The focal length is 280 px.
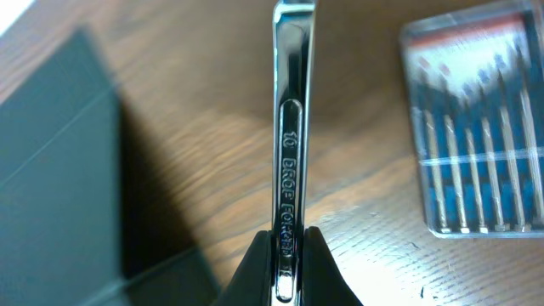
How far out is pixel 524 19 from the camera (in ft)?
0.54

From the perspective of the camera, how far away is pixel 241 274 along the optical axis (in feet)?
0.21

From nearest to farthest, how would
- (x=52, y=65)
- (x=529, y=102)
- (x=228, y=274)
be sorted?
(x=529, y=102) → (x=228, y=274) → (x=52, y=65)

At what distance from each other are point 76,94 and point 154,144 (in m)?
0.10

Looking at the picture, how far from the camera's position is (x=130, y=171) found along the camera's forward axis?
251 millimetres

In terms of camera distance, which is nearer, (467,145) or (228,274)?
(467,145)

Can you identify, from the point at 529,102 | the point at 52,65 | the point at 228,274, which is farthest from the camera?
the point at 52,65

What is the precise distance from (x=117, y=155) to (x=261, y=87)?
0.401 feet

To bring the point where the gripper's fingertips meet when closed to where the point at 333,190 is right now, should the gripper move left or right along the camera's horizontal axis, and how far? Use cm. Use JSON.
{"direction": "right", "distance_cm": 4.6}

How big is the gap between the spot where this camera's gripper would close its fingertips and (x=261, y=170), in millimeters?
122

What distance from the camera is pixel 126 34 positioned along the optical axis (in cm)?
25.4

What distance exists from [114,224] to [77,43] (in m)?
0.20

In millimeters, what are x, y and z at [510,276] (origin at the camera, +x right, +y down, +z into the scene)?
(146, 76, 166)

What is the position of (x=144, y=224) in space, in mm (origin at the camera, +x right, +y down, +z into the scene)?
(-112, 65, 246)

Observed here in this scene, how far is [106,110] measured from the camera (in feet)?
0.83

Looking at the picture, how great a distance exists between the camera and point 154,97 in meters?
0.24

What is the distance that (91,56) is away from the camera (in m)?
0.27

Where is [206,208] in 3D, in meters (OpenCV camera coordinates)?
(-0.052, 0.047, 0.228)

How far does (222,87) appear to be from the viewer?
22.5 centimetres

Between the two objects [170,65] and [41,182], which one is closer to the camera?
[170,65]

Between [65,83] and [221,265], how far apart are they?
0.774 ft

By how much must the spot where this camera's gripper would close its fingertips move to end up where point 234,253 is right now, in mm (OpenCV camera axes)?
(-28, 47, 125)

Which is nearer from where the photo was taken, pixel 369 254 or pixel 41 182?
pixel 369 254

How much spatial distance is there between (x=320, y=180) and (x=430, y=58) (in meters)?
0.11

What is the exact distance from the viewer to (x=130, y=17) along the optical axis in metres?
0.25

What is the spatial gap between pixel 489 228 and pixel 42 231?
0.32 meters

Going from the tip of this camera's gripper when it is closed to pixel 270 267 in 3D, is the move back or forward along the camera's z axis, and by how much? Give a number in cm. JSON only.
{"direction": "back", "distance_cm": 1.9}
